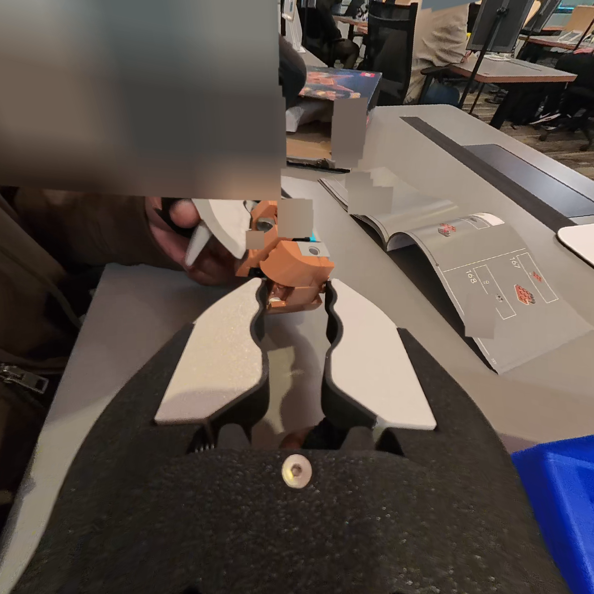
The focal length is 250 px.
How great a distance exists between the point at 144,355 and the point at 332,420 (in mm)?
193

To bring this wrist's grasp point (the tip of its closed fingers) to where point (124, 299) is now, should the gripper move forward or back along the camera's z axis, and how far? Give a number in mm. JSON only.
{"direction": "forward", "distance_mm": 100}

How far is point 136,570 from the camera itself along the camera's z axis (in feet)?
0.125

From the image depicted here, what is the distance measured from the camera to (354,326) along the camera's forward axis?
0.310 feet

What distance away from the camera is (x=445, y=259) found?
0.804 feet

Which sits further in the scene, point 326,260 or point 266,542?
point 326,260

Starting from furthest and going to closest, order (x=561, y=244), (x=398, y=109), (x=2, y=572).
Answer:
(x=398, y=109)
(x=561, y=244)
(x=2, y=572)

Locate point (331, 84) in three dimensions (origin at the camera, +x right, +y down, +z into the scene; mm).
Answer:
(67, -417, 490)

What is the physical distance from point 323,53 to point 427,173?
13.973 feet

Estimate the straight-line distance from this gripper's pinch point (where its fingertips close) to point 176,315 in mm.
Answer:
148

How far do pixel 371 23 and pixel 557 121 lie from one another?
292.7 centimetres

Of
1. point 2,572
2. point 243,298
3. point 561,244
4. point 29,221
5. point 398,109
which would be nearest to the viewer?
point 243,298

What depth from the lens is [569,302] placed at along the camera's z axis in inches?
10.19

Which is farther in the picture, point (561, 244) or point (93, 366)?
point (561, 244)

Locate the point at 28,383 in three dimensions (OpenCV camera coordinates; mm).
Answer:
(-181, 58, 168)

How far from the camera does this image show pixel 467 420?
0.064 metres

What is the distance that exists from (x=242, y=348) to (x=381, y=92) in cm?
260.5

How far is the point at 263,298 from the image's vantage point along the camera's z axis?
0.405 ft

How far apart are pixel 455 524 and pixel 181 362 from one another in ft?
0.246

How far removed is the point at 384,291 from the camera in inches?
10.33

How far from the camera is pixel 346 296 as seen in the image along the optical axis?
11.2 cm

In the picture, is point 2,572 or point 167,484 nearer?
point 167,484

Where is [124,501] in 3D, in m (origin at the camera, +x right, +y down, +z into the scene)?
(-0.031, 0.037, 0.045)

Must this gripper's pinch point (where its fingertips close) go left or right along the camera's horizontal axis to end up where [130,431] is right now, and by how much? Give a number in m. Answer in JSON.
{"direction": "left", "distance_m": 0.039}

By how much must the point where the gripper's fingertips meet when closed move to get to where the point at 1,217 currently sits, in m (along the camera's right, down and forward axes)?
(-0.215, -0.050, 0.037)

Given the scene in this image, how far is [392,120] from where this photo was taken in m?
0.598

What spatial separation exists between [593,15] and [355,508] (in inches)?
212.94
